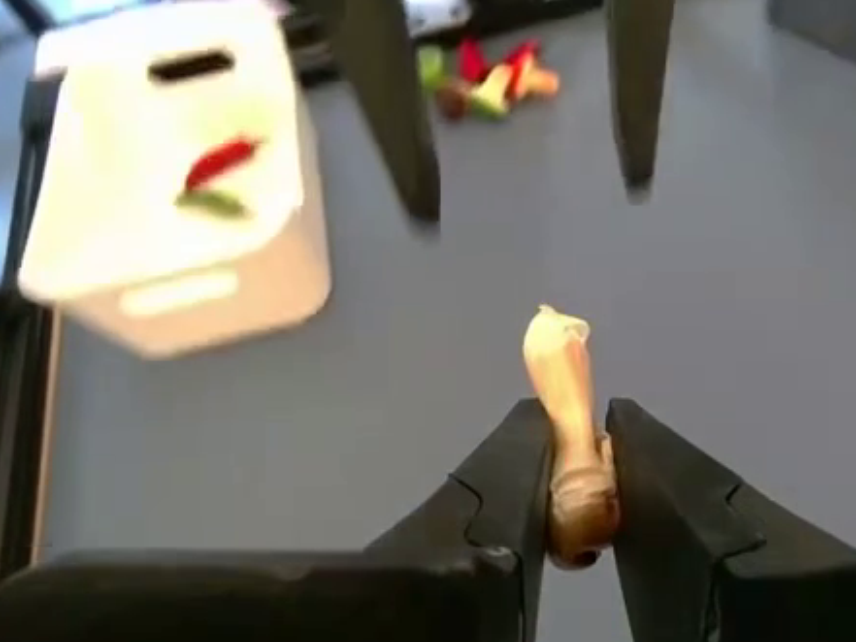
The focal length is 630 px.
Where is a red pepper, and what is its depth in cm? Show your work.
Location: (228, 154)
Edge pixels: (185, 179), (254, 140)
Size in pixels = √((254 − 185)² + (179 − 140)²) = 79 px
Real size ≈ 5.4 cm
Depth = focal length × real size ÷ size in pixels = 630 × 5.4 ÷ 79 = 43.1 cm
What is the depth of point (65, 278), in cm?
31.2
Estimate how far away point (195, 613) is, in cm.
3.5
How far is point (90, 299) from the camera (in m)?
0.309
